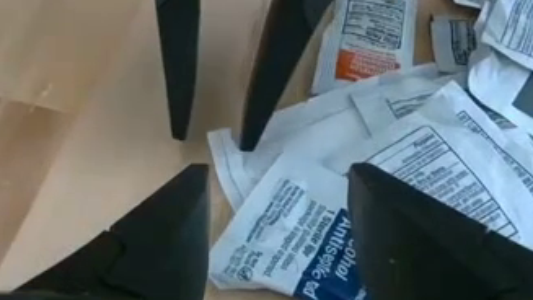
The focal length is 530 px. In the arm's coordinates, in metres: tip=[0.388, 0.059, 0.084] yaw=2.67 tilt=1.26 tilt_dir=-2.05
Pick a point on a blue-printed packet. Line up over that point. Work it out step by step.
Blue-printed packet: pixel (297, 250)
Going straight down, the gripper lands at: (274, 277)
Offset right in the picture ≈ 0.006 m
Offset up in the picture ≈ 0.008 m
Picture right, in the arm's axes = (cos(yaw), sin(yaw)) = (cos(2.67), sin(2.67)) = (-0.891, 0.454)
Picture up, in the arm's axes = (-sin(yaw), cos(yaw)) = (-0.454, -0.891)
Move = offset right × picture right + offset up × picture up = 0.006 × (-0.891, 0.454) + 0.008 × (-0.454, -0.891) = (-0.009, -0.004) m
Goal = tip + move = (0.388, 0.059) + (-0.009, -0.004) = (0.379, 0.055) m
Distance to move = √((-0.009)² + (-0.004)²) = 0.010 m
Lined up already (within 0.02 m)? 0.010 < 0.02, so yes
